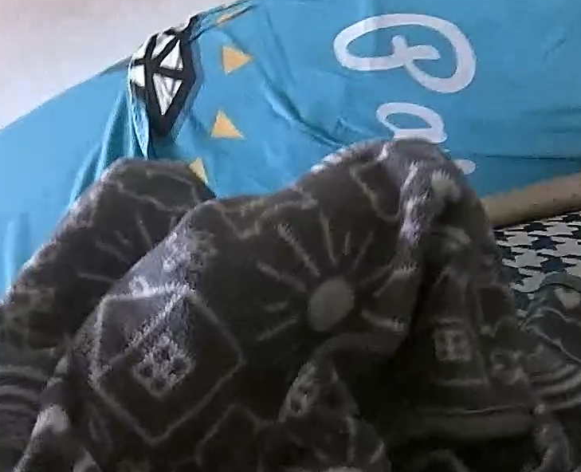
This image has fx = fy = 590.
Input: What depth does the camera see pixel (5, 163) at, in centimeters? Reply in plain English.
Output: Depth: 43.5 centimetres.
Input: What is the depth value of pixel (488, 166), in centimeters? Reply in plain English.
Output: Depth: 36.6 centimetres.
Input: Looking at this photo, what's the depth of pixel (453, 133), in centimeters? Reply in plain English.
Output: Close to 36.5 centimetres.
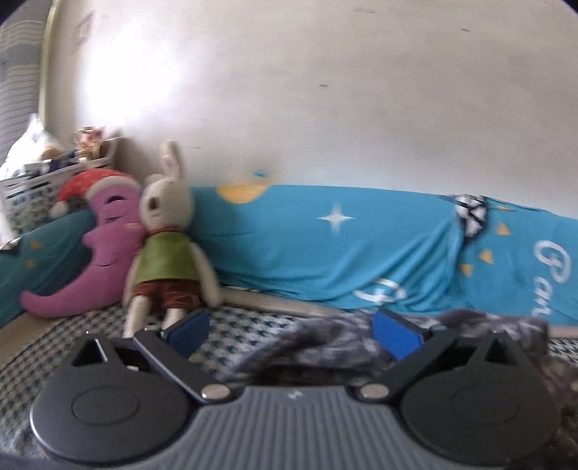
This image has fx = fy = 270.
Input: What depth does the camera see pixel (116, 94) at, in centimeters? Reply in plain English.
Output: Depth: 58.0 centimetres.
Input: What is the depth value of pixel (453, 109), in centimeters? Reply in plain English.
Output: Depth: 33.9 centimetres.
Input: Looking at this photo, what's the depth of pixel (434, 307), in centimeters? Reply in plain English.
Output: Close to 34.7 centimetres.
